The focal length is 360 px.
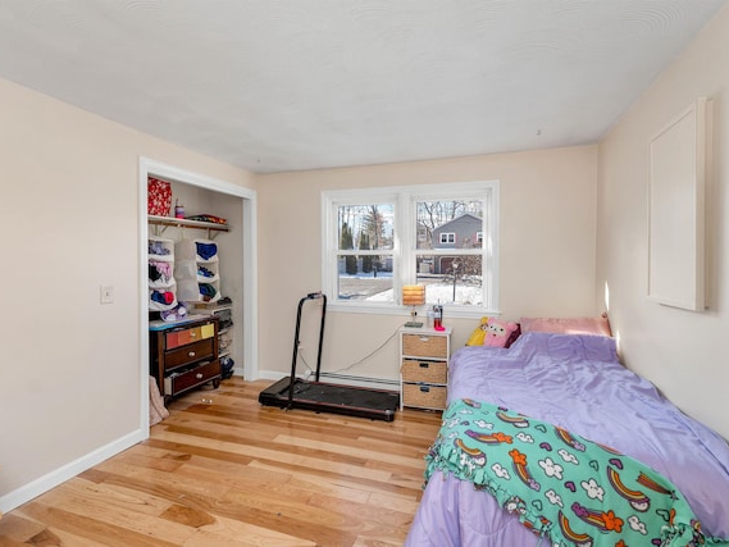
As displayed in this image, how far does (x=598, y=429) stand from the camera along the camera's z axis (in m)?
1.55

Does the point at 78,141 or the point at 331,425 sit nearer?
the point at 78,141

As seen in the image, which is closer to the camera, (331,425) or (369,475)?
(369,475)

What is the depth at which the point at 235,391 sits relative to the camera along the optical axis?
12.5 ft

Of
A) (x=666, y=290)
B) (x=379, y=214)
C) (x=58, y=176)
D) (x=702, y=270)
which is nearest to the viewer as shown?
(x=702, y=270)

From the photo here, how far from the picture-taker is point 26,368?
2.12m

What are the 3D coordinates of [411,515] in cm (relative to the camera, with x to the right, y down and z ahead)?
(26, 131, 193)

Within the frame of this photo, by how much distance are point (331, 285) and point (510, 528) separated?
2.95 m

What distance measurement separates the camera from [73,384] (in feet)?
7.78

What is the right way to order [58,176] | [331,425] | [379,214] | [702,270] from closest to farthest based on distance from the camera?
1. [702,270]
2. [58,176]
3. [331,425]
4. [379,214]

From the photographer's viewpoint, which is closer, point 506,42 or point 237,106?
point 506,42

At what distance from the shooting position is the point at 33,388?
7.07 ft

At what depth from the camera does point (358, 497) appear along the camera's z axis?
2.07m

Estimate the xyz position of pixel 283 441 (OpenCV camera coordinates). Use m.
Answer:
(-0.61, 1.28, 2.74)

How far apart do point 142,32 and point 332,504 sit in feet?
8.30

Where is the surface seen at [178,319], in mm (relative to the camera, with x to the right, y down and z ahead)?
(-1768, 441, 3458)

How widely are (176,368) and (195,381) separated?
241 millimetres

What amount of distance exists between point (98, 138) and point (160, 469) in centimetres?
227

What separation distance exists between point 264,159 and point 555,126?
101 inches

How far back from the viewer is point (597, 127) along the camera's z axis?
267 cm

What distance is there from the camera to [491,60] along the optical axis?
70.6 inches

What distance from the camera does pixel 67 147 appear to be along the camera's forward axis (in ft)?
7.63

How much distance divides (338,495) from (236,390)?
211cm
